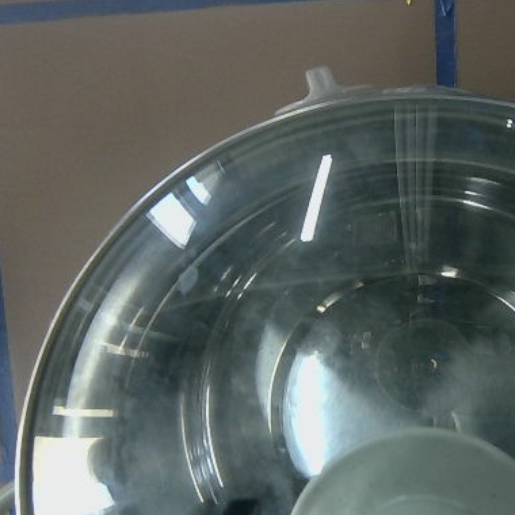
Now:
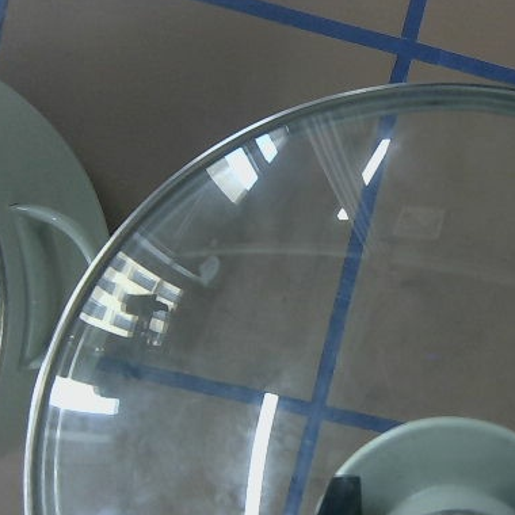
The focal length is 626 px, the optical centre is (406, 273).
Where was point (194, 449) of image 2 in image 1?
out of view
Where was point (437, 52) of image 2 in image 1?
out of view
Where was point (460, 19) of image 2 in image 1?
out of view
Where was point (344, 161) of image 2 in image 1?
out of view
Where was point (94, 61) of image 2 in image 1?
out of view
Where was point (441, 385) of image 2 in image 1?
out of view
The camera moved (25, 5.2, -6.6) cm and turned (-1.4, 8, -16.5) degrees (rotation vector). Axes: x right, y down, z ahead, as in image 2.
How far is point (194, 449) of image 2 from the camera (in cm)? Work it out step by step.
Same point in image 1: out of view, so can't triangulate
Depth ~ 22.8 cm
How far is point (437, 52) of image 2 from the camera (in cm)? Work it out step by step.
Same point in image 1: out of view, so can't triangulate
Depth ~ 39.0 cm
